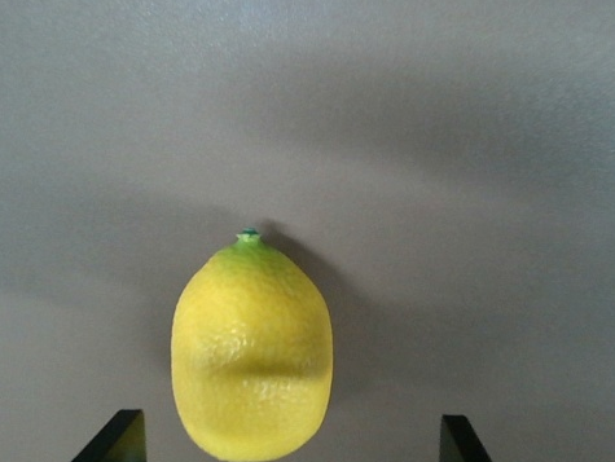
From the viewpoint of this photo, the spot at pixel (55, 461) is 10 in away.
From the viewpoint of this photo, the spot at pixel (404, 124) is 8 in away.
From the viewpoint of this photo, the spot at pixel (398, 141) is 8 in away.
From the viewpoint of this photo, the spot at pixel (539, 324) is 9 in away.
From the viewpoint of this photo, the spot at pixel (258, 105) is 8 in away.
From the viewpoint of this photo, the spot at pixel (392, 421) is 10 in away.
